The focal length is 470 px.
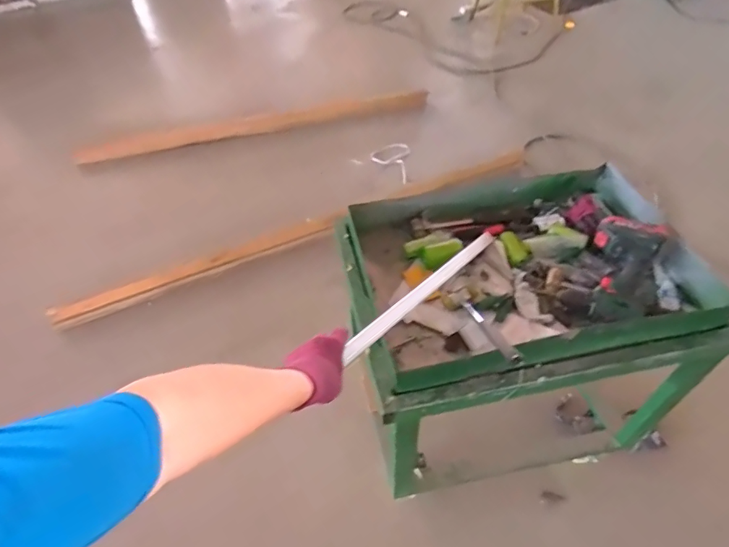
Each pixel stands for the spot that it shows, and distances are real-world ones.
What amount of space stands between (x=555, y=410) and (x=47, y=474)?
4.829 feet

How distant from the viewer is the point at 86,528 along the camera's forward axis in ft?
0.995

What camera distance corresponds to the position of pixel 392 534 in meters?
1.309

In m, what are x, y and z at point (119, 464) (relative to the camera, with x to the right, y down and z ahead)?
(-0.171, 0.133, 0.319)

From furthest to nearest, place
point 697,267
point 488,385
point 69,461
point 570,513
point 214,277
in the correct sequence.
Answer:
point 214,277 > point 570,513 > point 697,267 > point 488,385 > point 69,461

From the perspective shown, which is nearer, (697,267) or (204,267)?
(697,267)

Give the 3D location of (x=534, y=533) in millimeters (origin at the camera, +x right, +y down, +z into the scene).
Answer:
(454, 696, 1274)

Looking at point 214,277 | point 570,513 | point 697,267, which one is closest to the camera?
point 697,267

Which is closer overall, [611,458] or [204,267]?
[611,458]

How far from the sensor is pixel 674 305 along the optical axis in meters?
0.975

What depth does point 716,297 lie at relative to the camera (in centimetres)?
91.9

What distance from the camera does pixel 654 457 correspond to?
4.432 feet

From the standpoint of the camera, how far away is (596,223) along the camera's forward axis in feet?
3.550

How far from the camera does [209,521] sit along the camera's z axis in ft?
4.256

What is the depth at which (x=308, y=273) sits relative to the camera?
1.914 metres

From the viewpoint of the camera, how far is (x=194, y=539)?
1.278 metres

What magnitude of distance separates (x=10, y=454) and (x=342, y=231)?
2.923 ft

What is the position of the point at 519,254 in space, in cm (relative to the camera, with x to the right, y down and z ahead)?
(35.1, -4.4, 108.0)

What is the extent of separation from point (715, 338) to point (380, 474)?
2.921 ft

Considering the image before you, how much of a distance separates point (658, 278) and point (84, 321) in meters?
1.905

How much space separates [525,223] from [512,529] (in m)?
0.822

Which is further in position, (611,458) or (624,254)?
(611,458)

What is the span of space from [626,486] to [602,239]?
70.0 centimetres
